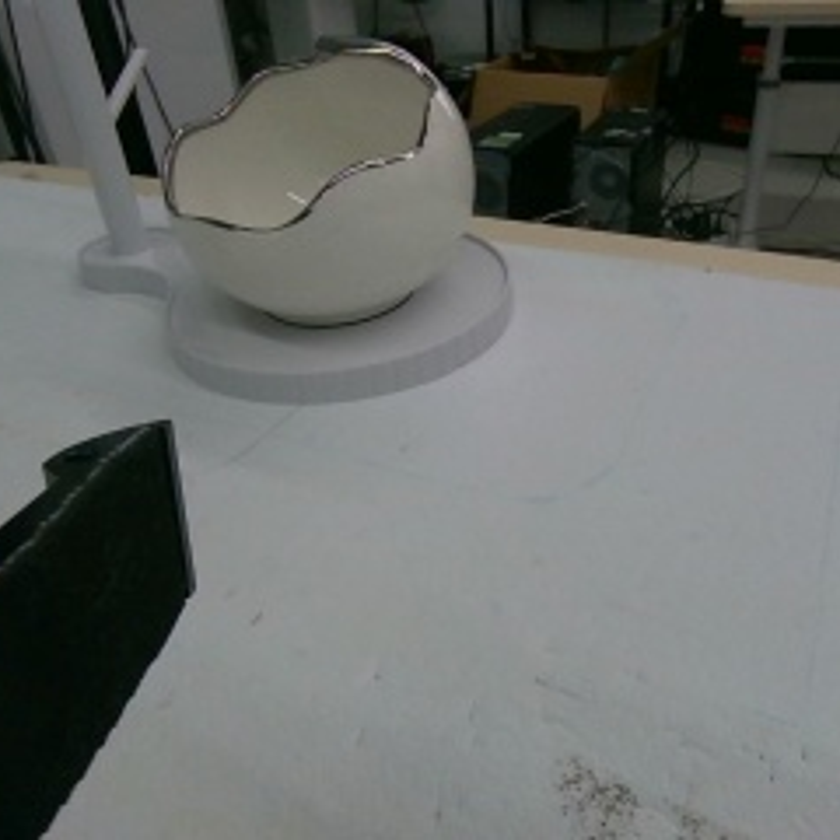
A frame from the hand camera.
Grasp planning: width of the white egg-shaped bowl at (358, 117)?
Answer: 0.122 metres.
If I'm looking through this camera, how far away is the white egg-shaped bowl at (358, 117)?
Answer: 0.360 metres.
